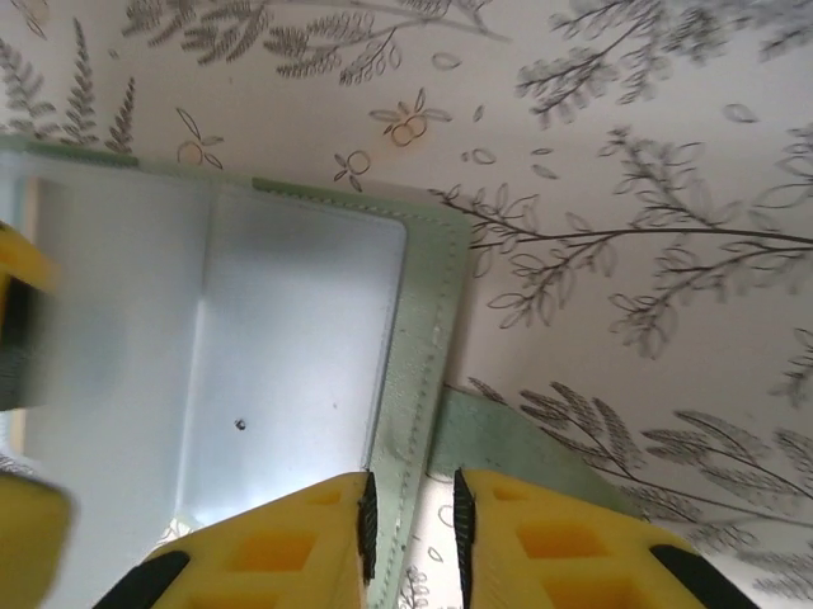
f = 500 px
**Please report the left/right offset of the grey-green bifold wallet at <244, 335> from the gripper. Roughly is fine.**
Left 0.05 meters

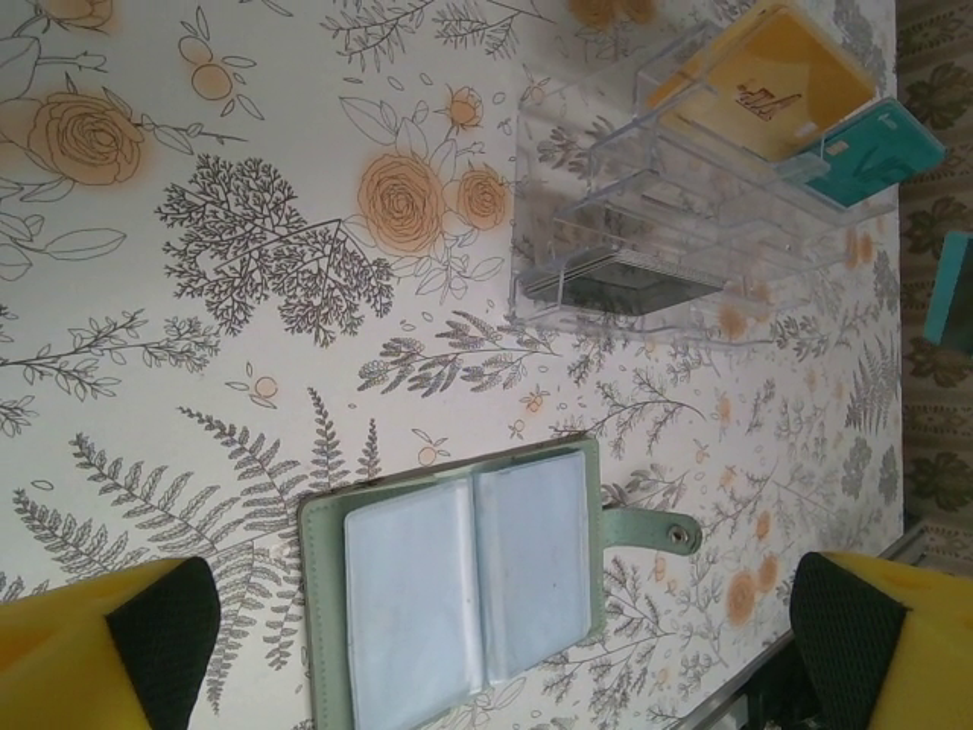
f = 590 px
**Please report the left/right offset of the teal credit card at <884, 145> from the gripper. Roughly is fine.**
Right 0.19 meters

